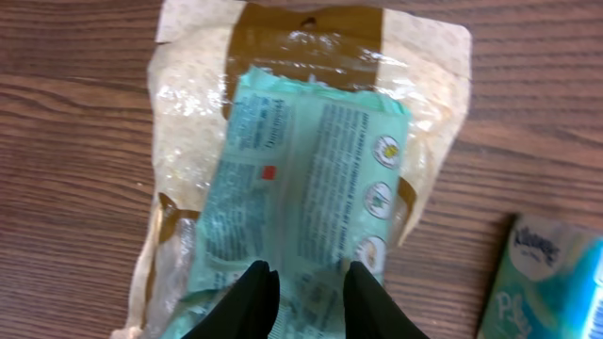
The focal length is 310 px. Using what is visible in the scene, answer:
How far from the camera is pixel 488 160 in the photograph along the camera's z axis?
0.149 meters

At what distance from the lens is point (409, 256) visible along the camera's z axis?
0.505 feet

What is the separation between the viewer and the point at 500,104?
148 millimetres

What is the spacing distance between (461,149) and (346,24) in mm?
83

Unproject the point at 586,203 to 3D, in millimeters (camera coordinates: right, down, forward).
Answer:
(137, 16, 146)

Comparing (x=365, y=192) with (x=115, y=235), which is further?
(x=115, y=235)

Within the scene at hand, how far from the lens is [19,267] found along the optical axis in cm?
17.2

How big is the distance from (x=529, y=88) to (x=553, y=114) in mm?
17

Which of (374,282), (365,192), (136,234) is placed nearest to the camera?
(374,282)

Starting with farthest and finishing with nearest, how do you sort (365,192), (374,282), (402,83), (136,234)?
1. (136,234)
2. (402,83)
3. (365,192)
4. (374,282)

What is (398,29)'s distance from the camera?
0.147 meters

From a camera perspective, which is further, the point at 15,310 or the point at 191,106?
the point at 15,310

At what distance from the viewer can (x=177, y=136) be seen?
5.96 inches

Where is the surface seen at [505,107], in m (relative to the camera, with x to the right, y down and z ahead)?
(0.099, -0.030, 0.148)

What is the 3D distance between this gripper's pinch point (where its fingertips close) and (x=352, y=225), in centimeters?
2.8

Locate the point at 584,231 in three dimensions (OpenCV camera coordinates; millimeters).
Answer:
(100, 22, 108)

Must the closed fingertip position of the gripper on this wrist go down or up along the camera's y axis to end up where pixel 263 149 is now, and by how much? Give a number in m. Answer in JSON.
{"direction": "up", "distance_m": 0.043}

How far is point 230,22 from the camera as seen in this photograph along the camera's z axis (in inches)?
6.05

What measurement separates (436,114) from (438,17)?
48mm

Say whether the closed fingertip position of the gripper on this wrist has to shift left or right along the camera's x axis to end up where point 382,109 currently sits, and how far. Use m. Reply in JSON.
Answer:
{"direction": "right", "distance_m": 0.032}

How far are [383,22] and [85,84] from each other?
16.0cm

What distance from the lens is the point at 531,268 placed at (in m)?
0.124

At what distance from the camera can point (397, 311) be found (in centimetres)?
6.5

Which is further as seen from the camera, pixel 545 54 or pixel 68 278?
pixel 68 278

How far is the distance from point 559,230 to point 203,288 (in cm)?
14.5

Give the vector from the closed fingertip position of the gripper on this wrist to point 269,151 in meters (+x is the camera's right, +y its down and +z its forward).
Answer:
(-0.013, -0.042, 0.035)
